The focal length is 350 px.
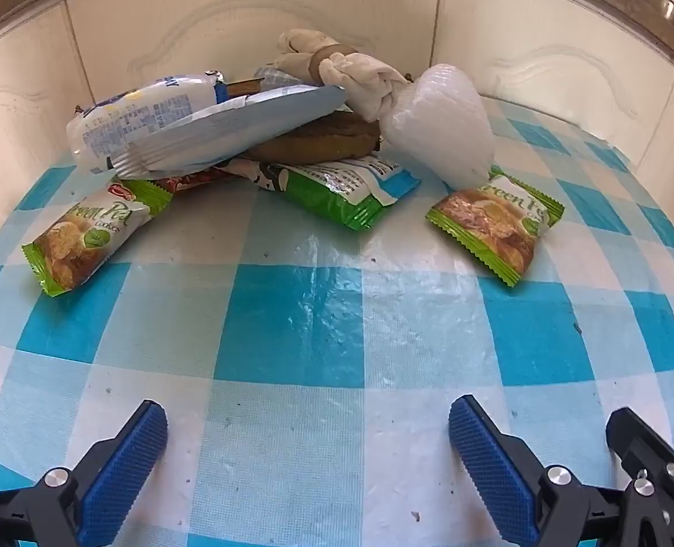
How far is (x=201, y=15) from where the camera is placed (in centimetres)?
26.5

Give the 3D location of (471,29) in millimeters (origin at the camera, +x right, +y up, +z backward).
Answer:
(148, 263, -288)

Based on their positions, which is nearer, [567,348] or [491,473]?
[491,473]

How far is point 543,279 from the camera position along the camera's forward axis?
0.518ft

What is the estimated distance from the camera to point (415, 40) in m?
0.303

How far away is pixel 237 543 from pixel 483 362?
11.0 cm

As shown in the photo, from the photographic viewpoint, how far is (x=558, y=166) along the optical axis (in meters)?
0.248

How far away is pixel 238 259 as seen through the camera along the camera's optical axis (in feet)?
0.517

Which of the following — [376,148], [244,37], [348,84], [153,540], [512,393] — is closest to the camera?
[153,540]

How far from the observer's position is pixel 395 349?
12.9 cm

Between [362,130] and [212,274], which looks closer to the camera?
[212,274]

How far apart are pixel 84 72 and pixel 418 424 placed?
0.463 m

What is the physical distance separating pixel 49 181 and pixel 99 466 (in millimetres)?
283

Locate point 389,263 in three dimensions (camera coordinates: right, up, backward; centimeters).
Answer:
(2.4, 0.5, -15.9)

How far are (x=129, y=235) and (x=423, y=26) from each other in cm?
33.7

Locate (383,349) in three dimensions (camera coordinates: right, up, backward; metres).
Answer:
(0.018, -0.028, -0.129)

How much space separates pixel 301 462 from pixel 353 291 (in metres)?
0.073

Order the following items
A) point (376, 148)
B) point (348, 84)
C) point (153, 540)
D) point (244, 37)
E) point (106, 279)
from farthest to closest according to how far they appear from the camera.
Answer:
point (244, 37), point (376, 148), point (348, 84), point (106, 279), point (153, 540)

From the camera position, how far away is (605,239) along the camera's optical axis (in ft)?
0.616

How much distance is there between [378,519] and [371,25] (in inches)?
15.26

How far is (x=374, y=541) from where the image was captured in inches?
3.25

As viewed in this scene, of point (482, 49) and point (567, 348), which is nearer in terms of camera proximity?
point (567, 348)

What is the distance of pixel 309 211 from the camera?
0.181 meters
